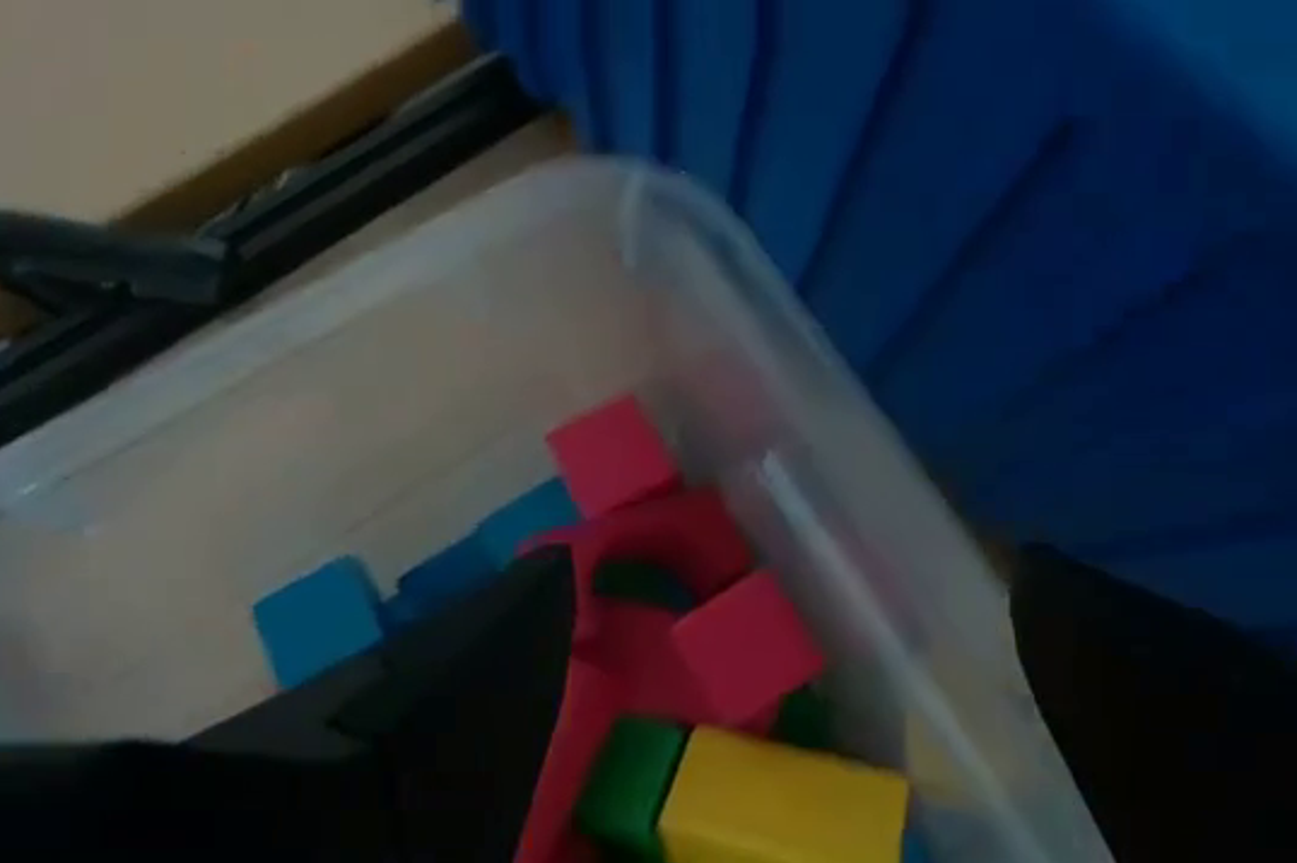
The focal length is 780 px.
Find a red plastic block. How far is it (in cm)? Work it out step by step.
Position in the image: (611, 447)
Opposite edges: (567, 483), (660, 436)
Apparent span = √((660 - 567)² + (483 - 436)²) = 104 px
Physical span ≈ 3.0 cm
Depth = focal length × physical span / apparent span = 780 × 3.0 / 104 = 22.5 cm
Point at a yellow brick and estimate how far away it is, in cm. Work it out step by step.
Position in the image: (777, 806)
Opposite edges: (668, 797), (905, 797)
Apparent span = 905 - 668 = 237 px
Physical span ≈ 6.1 cm
Depth = focal length × physical span / apparent span = 780 × 6.1 / 237 = 20.1 cm
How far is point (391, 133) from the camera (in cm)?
30.6
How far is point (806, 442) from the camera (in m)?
0.15
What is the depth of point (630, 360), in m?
0.21
